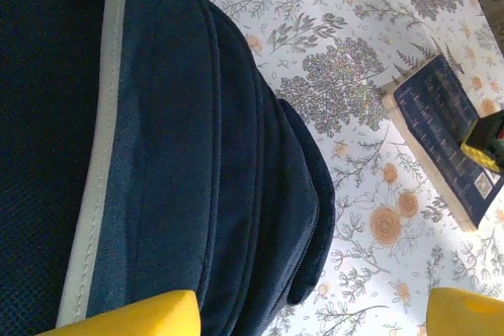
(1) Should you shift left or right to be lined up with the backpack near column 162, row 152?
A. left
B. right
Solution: A. left
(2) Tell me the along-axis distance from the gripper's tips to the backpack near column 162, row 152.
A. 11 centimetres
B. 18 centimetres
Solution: A. 11 centimetres
